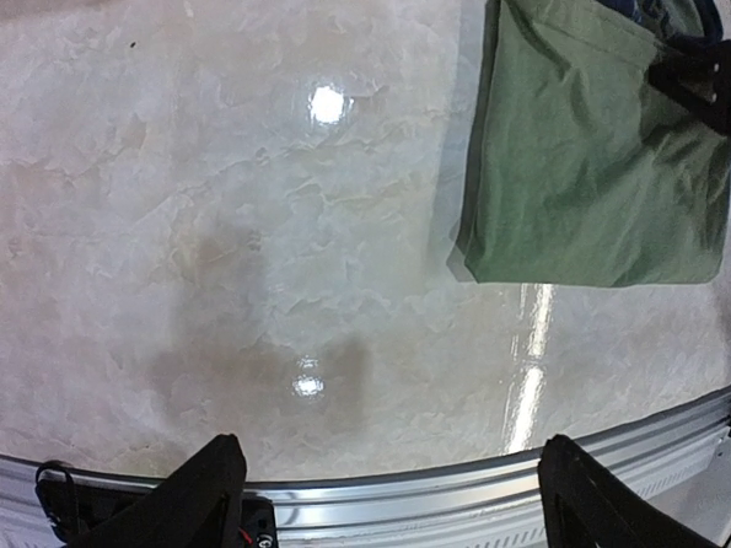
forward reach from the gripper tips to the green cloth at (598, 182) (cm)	19.2
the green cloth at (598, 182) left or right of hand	right
